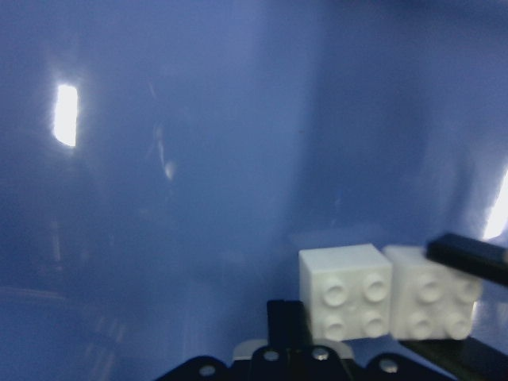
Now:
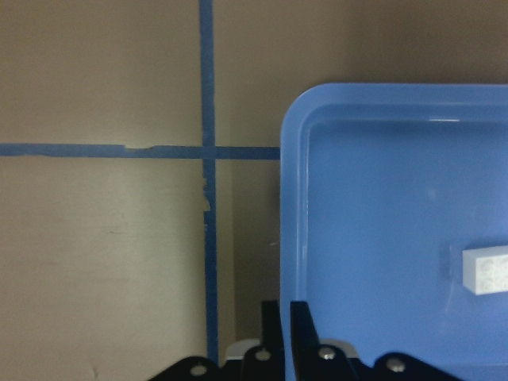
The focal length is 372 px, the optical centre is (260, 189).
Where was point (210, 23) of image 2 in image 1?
out of view
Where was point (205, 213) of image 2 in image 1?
out of view
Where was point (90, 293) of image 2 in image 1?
out of view
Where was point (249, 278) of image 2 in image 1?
out of view
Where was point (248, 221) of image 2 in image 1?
out of view
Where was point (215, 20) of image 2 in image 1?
out of view
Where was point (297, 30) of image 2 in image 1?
out of view
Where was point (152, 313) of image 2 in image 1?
out of view
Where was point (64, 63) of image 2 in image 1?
out of view
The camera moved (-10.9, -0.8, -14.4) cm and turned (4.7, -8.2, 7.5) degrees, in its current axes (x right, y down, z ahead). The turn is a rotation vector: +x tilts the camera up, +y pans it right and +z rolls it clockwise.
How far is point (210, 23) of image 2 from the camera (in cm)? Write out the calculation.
In image 1: out of view, so can't triangulate
Depth by eye ~ 25.8 cm
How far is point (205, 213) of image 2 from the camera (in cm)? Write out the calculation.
In image 1: out of view, so can't triangulate
Depth by eye ~ 29.0 cm
